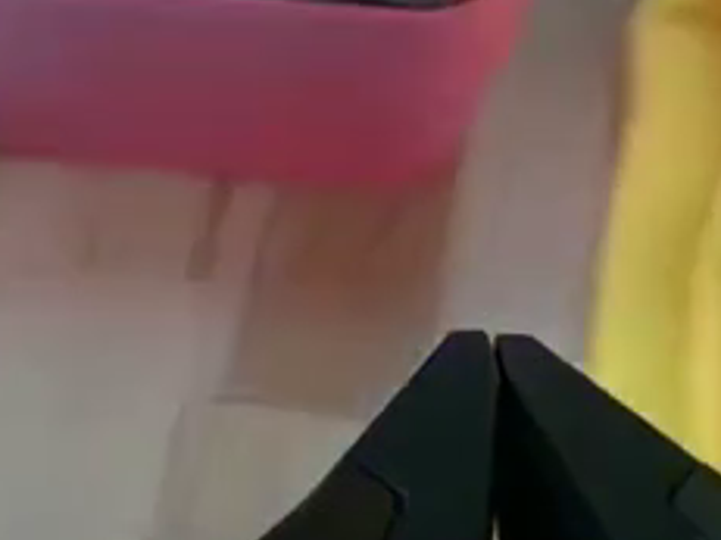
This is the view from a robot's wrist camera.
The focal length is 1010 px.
Which is farther away in this picture, the point at (17, 413) or the point at (176, 57)?
(A) the point at (176, 57) (B) the point at (17, 413)
=> (B) the point at (17, 413)
Tell me the distance between the camera and the point at (251, 472).
(A) 13.6 inches (B) 26.5 inches (C) 7.0 inches (D) 51.6 inches
=> (C) 7.0 inches
Depth to the point at (485, 326), please.
(A) 7.3 inches (B) 5.0 inches (C) 10.7 inches
=> (A) 7.3 inches
For this image, determine the depth of the point at (176, 366).
(A) 7.3 inches (B) 5.0 inches
=> (A) 7.3 inches
Can you tell how far the point at (73, 391) is from the camera?
(A) 3.4 inches (B) 7.2 inches
=> (B) 7.2 inches
Depth to the point at (319, 338), please.
(A) 3.7 inches (B) 7.3 inches
=> (B) 7.3 inches
